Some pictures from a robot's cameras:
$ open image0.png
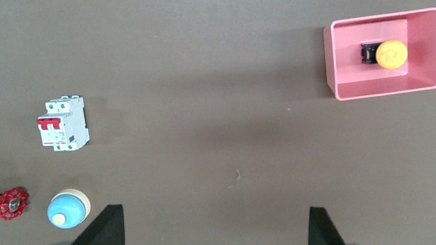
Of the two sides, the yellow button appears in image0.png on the right.
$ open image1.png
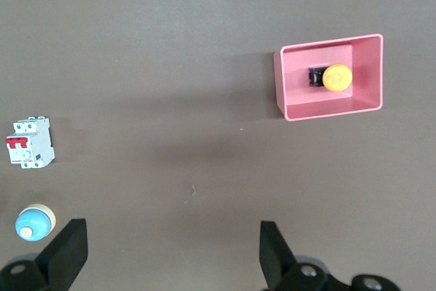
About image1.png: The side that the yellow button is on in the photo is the right.
